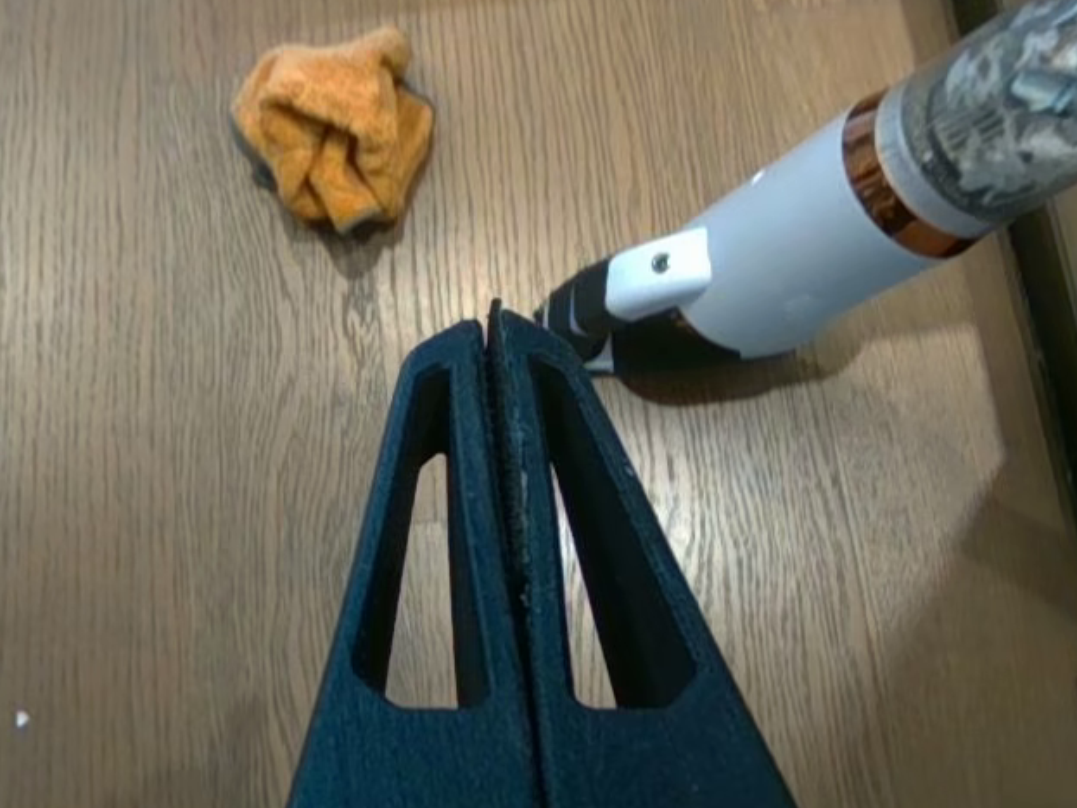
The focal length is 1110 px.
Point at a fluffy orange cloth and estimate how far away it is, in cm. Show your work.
Position in the image: (329, 116)
Edge pixels: (307, 46), (372, 222)
Size in the image = √((372 - 307)² + (222 - 46)²) = 188 px
True size ≈ 10.6 cm
Distance from the camera = focal length · true size / size in the image = 1110 · 10.6 / 188 = 62.6 cm
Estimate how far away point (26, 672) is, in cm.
62.5
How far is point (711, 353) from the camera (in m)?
0.571
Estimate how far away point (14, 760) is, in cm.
61.4
